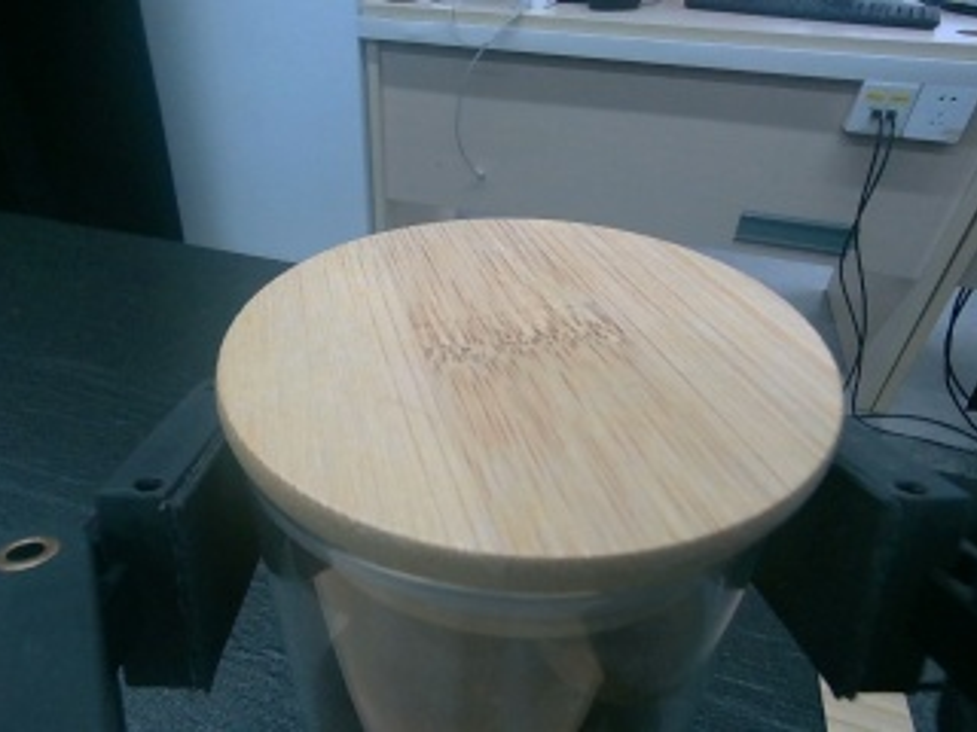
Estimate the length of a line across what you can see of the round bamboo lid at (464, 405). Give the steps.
Real span: about 6.4 cm
Opposite edges: (221, 405), (841, 405)
Span in pixels = 841 - 221 = 620 px
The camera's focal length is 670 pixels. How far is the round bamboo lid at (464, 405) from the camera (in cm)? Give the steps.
Depth = focal length * real span / span in pixels = 670 * 6.4 / 620 = 6.9 cm
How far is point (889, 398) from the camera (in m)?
1.486
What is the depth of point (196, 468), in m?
0.073
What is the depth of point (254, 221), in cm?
166.2
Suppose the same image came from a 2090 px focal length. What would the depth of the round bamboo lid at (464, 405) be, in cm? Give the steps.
Depth = focal length * real span / span in pixels = 2090 * 6.4 / 620 = 21.6 cm
